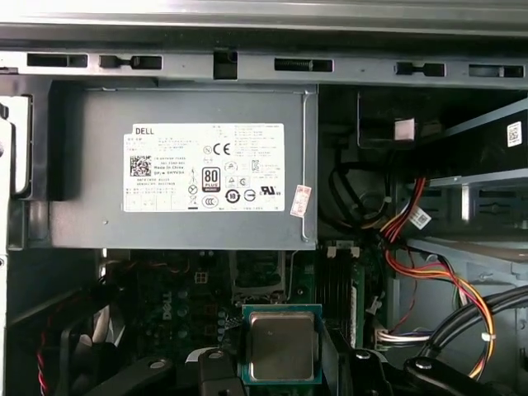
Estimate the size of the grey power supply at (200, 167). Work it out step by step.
True size ≈ 12.2 cm
Edge pixels: (64, 166), (316, 168)
Size in the image = sqrt((316 - 64)^2 + (168 - 166)^2) = 252 px
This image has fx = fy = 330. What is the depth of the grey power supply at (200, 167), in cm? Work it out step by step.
Depth = focal length * true size / size in the image = 330 * 12.2 / 252 = 16.0 cm
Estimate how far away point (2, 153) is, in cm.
14.0
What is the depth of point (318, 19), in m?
0.144
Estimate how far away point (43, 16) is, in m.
0.141
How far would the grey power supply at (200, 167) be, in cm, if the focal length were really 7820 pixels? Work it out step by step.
Depth = focal length * true size / size in the image = 7820 * 12.2 / 252 = 378.6 cm
